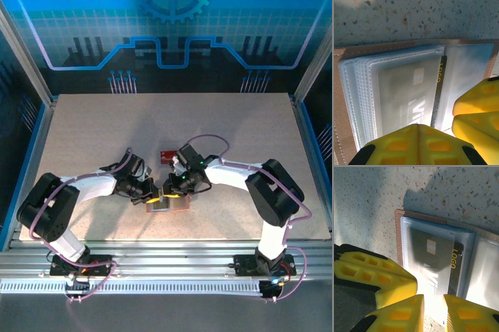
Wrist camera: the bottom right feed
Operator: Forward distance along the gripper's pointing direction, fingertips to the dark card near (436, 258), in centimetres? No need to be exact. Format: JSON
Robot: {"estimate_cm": 2}
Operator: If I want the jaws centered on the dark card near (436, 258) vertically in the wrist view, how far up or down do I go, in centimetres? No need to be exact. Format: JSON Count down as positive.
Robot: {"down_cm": -2}
